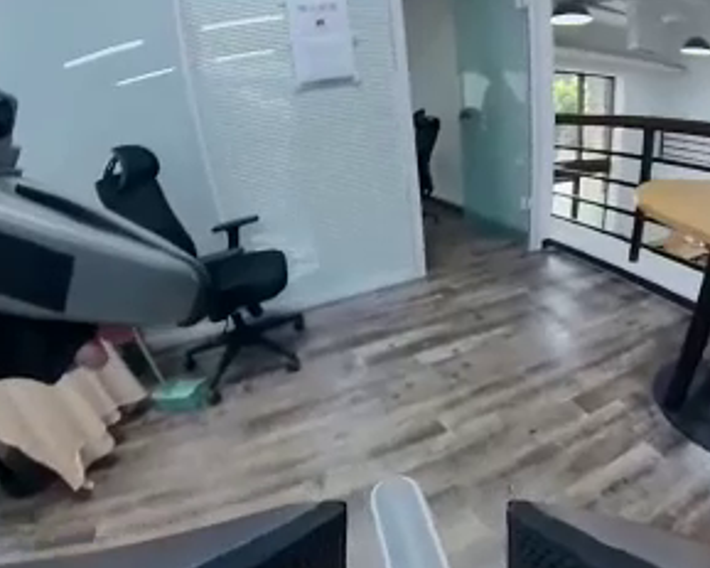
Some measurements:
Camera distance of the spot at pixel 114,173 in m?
1.44 meters.

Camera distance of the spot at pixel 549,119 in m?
2.18 meters.

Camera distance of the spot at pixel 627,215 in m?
1.95 meters.

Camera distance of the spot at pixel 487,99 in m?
2.55 meters.

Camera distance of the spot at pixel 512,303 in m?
1.88 meters.

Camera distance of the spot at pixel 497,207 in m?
2.80 meters.

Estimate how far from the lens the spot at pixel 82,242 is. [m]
Looks like 0.11 meters.

